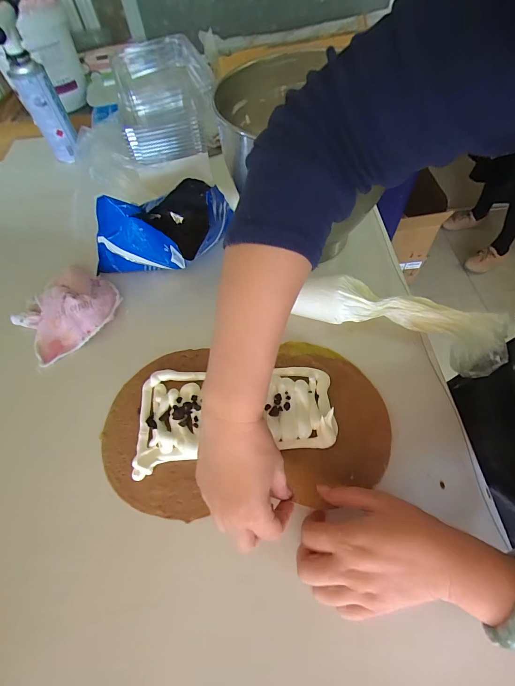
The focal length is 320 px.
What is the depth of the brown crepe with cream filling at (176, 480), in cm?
38.6
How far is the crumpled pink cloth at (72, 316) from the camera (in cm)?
47.4
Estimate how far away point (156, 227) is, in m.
0.44
